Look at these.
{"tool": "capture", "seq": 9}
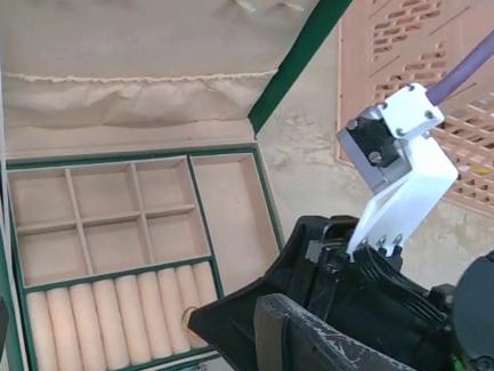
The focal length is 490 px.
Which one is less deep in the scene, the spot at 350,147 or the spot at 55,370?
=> The spot at 350,147.
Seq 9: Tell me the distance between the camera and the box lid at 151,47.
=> 32.2 cm.
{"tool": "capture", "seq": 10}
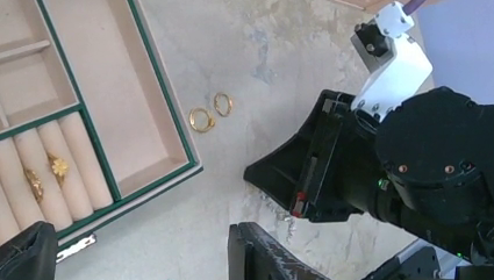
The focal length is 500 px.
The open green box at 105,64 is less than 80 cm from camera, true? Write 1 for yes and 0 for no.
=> 1
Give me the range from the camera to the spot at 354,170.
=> 36.9 cm.
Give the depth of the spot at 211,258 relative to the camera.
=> 42.8 cm.
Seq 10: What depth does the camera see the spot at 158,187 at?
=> 33.1 cm.
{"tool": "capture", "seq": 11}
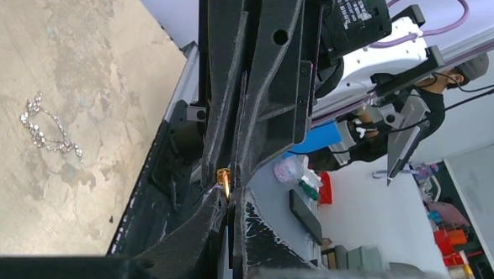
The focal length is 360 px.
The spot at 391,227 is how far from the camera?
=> 267.2 cm.
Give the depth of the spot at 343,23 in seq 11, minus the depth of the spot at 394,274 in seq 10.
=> -34.5 cm.
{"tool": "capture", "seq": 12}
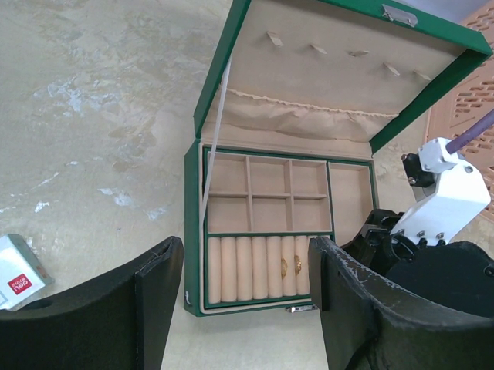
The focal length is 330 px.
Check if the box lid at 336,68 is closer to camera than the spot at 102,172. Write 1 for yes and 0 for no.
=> 1
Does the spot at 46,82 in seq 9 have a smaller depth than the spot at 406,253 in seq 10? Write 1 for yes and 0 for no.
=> 1
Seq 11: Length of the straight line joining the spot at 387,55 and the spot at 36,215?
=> 42.3 cm.
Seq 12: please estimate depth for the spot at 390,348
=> 5.9 cm.
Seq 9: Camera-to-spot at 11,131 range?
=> 32.5 cm.
